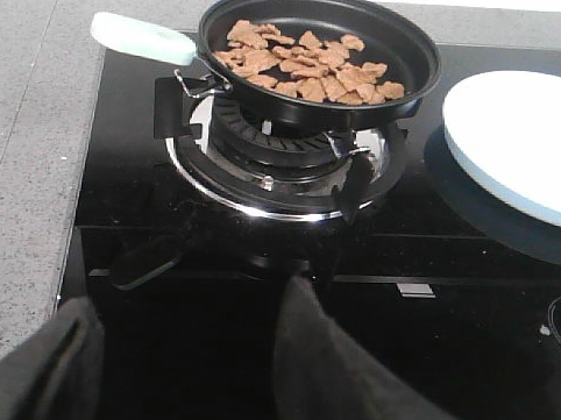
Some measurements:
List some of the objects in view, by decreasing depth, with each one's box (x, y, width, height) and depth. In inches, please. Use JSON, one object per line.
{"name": "brown food piece", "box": [340, 34, 25, 17], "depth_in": 17.4}
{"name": "brown food piece", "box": [299, 30, 23, 19], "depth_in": 17.2}
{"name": "brown food piece", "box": [227, 20, 41, 29], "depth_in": 17.0}
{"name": "brown food piece", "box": [325, 41, 25, 18], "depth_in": 17.0}
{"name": "brown food piece", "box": [362, 62, 26, 16], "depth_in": 16.3}
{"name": "brown food piece", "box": [243, 49, 37, 23], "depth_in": 16.3}
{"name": "brown food piece", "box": [279, 58, 29, 14], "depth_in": 16.1}
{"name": "brown food piece", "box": [377, 81, 28, 18], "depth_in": 15.6}
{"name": "brown food piece", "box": [247, 73, 31, 17], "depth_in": 15.5}
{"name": "brown food piece", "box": [336, 64, 40, 28], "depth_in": 15.4}
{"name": "brown food piece", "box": [291, 65, 37, 14], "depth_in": 15.4}
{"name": "brown food piece", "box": [275, 81, 23, 17], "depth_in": 15.2}
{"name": "brown food piece", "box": [297, 78, 29, 24], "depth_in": 15.1}
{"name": "brown food piece", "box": [322, 76, 25, 25], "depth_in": 15.0}
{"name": "brown food piece", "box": [336, 91, 27, 15], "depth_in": 15.0}
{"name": "brown food piece", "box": [355, 83, 21, 19], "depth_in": 14.8}

